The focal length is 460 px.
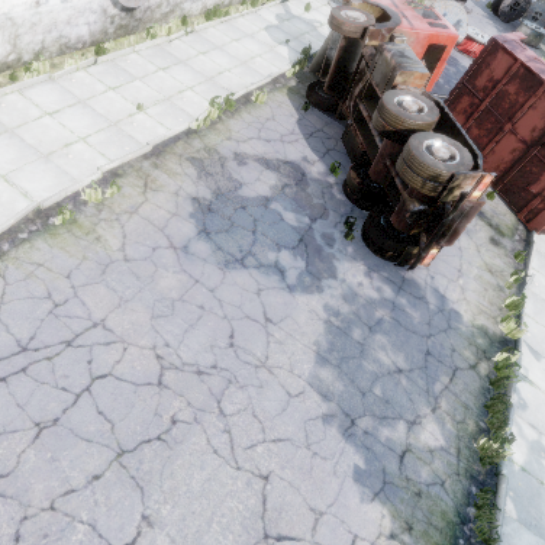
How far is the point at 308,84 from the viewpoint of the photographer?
49.0 feet

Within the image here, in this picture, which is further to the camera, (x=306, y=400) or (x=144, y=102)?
(x=144, y=102)

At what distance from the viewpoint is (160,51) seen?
12.8 m

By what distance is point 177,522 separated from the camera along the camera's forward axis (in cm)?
609

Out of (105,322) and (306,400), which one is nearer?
(105,322)

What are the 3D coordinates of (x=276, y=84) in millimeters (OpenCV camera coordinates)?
(73, -5952, 14135)

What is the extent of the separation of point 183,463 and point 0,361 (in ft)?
9.45

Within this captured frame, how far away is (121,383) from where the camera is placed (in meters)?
6.77

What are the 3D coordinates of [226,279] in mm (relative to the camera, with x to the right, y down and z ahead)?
(-897, 82, 8712)

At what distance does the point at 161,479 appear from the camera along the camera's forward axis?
629cm

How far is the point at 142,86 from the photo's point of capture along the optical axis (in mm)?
11380

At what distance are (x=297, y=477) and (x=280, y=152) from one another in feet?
25.4

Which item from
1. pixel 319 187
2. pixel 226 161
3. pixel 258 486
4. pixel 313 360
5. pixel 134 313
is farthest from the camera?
pixel 319 187

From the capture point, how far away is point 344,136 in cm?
1333

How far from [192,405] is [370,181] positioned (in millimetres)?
7214

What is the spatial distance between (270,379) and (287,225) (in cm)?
373

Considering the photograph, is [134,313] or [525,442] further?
[525,442]

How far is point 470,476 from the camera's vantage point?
833cm

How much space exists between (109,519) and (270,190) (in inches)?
287

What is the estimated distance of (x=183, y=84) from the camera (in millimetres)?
12165

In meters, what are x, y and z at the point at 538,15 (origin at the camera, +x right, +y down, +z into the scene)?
(17.26, -17.02, 30.80)

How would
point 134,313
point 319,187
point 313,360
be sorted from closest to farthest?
1. point 134,313
2. point 313,360
3. point 319,187

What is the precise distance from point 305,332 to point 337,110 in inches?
326
